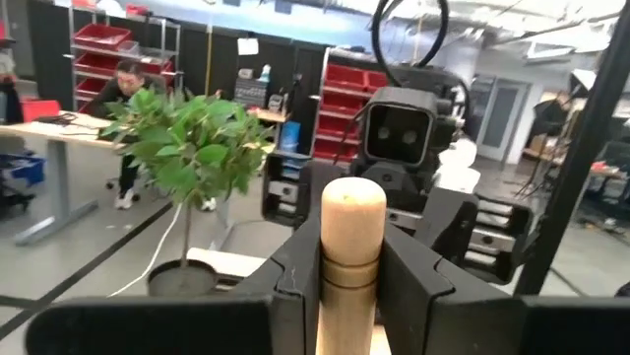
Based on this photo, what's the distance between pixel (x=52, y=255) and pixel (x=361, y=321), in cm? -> 262
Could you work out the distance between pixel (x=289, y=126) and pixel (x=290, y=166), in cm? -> 433
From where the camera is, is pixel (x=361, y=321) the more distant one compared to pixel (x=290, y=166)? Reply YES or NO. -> NO
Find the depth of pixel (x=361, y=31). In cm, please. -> 488
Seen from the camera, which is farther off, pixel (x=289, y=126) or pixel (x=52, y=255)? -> pixel (x=289, y=126)
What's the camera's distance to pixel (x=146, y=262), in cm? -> 210
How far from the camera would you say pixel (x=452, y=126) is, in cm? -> 22
